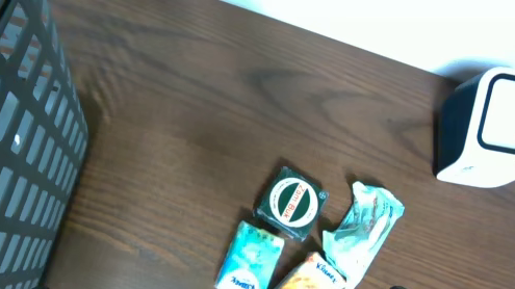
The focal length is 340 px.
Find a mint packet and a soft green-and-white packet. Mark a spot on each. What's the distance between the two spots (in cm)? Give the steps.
Mint packet: pixel (256, 247), depth: about 35.7 cm
Soft green-and-white packet: pixel (351, 244), depth: about 36.2 cm
Gap across the image: about 10.3 cm
Depth gap = 36.2 - 35.7 = 0.5 cm
Total distance = sqrt(gap across the image^2 + depth gap^2) = sqrt(10.3^2 + 0.5^2) = 10.3 cm
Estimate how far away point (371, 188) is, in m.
0.40
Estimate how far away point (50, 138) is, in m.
0.24
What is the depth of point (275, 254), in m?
0.36
